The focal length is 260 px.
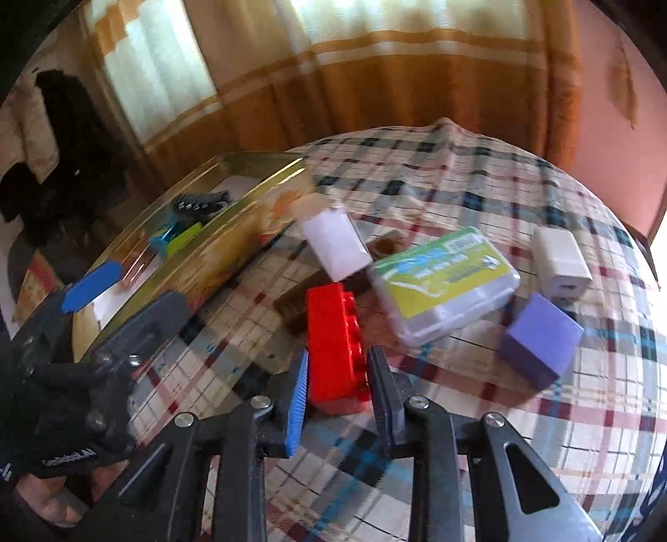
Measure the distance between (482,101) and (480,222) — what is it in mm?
485

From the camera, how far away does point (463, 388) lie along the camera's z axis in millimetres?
112

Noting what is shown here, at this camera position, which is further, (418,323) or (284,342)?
(284,342)

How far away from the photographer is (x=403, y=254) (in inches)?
5.78

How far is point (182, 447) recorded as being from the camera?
5.1 centimetres

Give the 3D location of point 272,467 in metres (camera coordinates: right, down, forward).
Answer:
(-0.034, 0.094, 0.107)

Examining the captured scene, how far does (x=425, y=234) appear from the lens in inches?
7.39

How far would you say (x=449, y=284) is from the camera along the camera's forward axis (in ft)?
0.41

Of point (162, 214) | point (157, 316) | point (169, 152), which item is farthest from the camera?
point (169, 152)

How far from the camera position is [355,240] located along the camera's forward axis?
13.4cm

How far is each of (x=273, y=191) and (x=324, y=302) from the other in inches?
5.09

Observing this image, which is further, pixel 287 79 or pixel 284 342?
pixel 287 79

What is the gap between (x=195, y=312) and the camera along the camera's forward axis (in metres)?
0.19

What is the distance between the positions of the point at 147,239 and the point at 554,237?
0.44 m

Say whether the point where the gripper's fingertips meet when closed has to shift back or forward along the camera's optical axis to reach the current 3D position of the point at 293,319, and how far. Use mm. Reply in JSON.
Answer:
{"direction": "forward", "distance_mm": 23}

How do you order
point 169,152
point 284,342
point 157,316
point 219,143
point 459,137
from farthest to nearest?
point 169,152
point 219,143
point 459,137
point 284,342
point 157,316

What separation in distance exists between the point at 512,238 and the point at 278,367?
193mm

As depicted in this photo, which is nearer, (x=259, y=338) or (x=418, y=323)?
(x=418, y=323)

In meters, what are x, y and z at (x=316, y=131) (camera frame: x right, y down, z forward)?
(-0.059, -0.454, 0.645)

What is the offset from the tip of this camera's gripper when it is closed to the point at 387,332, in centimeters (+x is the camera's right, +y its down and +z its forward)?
(2.8, -1.0, 1.6)

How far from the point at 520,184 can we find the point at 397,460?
0.850 feet

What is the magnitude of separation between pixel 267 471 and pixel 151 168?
5.292 ft

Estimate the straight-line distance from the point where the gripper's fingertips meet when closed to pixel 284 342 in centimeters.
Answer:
4.6

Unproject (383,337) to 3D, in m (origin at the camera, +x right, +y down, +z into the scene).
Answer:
(0.027, 0.029, 0.144)

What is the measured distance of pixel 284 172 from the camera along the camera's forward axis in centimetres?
20.9

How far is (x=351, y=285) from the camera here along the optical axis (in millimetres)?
158

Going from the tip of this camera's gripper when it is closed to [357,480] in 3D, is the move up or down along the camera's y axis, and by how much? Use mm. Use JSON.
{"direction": "down", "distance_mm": 55}
